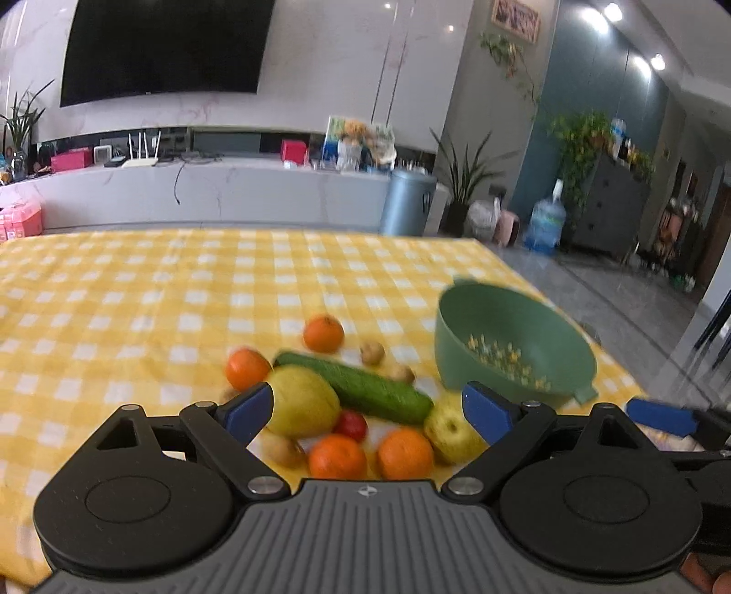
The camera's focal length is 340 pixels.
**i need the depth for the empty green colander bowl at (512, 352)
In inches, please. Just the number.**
17.0

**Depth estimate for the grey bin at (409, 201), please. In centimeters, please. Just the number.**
168.7

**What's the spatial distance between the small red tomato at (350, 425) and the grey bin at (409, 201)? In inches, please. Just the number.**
61.6

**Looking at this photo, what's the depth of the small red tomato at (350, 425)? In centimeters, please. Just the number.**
27.3

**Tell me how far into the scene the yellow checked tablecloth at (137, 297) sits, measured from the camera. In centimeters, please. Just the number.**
37.5

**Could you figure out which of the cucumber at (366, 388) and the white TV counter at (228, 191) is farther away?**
white TV counter

